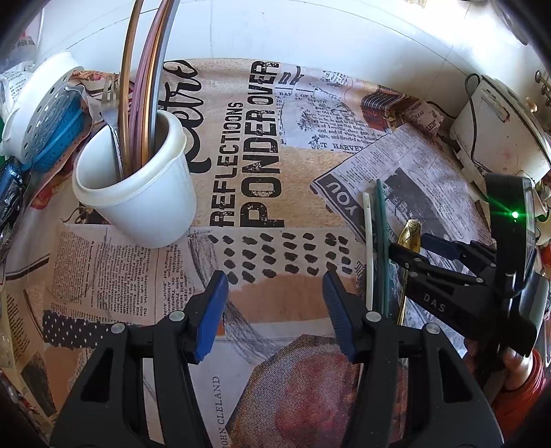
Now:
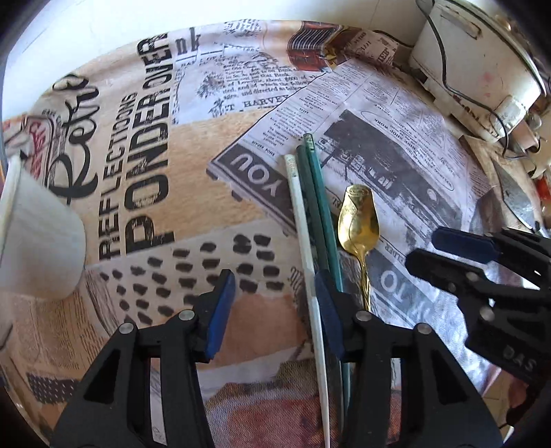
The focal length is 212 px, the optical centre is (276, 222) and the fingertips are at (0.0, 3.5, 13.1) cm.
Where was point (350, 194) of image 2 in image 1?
[409, 225]
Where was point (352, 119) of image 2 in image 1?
[402, 175]
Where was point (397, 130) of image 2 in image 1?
[430, 189]
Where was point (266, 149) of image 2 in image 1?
[349, 182]
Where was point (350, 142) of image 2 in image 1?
[399, 191]
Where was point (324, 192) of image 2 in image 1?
[385, 222]
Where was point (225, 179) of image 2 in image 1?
[322, 196]
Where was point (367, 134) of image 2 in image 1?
[411, 188]
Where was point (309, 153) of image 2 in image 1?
[380, 195]
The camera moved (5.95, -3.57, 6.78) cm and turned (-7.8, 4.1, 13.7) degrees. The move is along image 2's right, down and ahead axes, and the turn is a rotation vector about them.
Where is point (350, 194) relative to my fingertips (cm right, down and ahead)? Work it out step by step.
In image 1: (409, 225)
Lens distortion: too large to triangulate
Depth ≈ 13.6 cm
Right of the camera ≈ 5.0 cm
Down from the camera ≈ -1.9 cm
From the fingertips = (right, down, depth) - fingertips = (5.0, -1.9, 13.6) - (0.0, 3.5, 13.1) = (5.0, -5.4, 0.5) cm
Between the fingers? no
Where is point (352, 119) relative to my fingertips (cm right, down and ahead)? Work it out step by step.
In image 1: (402, 175)
Lens distortion: too large to triangulate
Depth ≈ 18.6 cm
Right of the camera ≈ 7.7 cm
Down from the camera ≈ -10.3 cm
From the fingertips = (right, down, depth) - fingertips = (7.7, -10.3, 18.6) - (0.0, 3.5, 13.1) = (7.7, -13.8, 5.5) cm
Between the fingers? no
